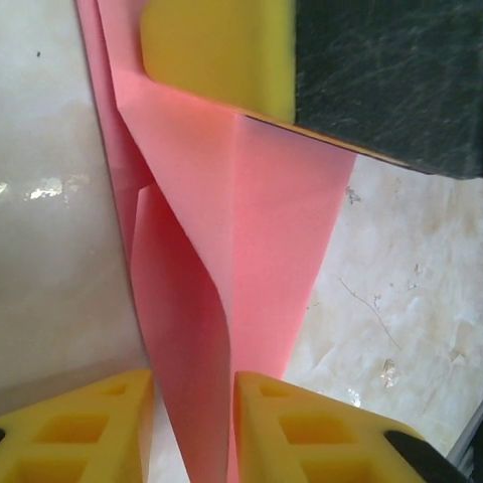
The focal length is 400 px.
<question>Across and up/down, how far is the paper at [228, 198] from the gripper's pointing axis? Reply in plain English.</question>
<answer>Aligning the claw with the paper at [228, 198] in the gripper's frame takes 1 cm to the right and 4 cm up.</answer>
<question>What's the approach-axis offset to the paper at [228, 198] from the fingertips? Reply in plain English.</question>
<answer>Counting only the direction the gripper points, the paper at [228, 198] is ahead of the jaw tips by 3 cm.</answer>
